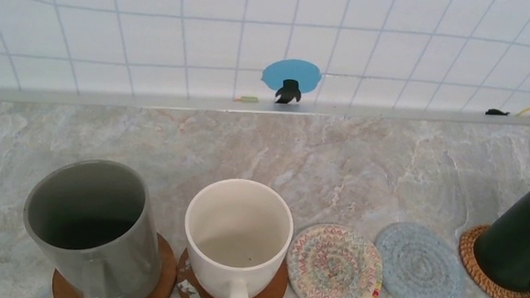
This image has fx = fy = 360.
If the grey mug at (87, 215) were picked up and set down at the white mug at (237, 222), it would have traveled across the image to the right.
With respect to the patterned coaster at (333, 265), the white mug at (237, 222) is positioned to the left in the frame.
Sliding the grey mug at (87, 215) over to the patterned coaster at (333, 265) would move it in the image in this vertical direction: down.
